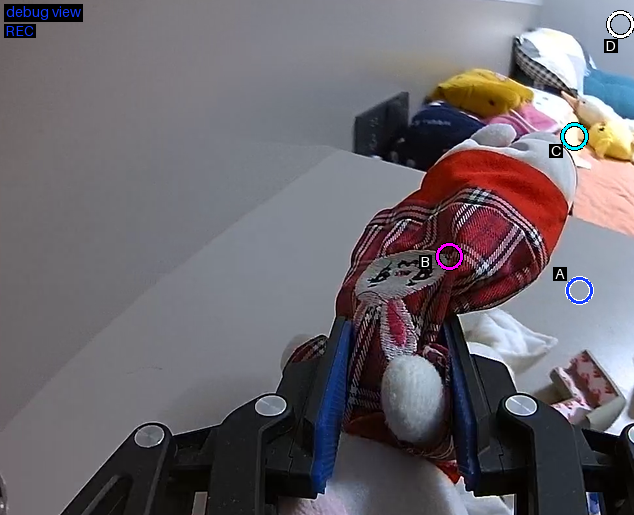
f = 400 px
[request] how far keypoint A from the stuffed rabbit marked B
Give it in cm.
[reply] ~28.5 centimeters
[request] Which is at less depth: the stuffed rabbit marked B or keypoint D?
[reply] the stuffed rabbit marked B
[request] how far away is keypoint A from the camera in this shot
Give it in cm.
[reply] ~31.6 centimeters
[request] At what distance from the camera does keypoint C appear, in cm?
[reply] ~122.8 centimeters
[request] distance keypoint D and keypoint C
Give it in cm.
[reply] ~165.4 centimeters
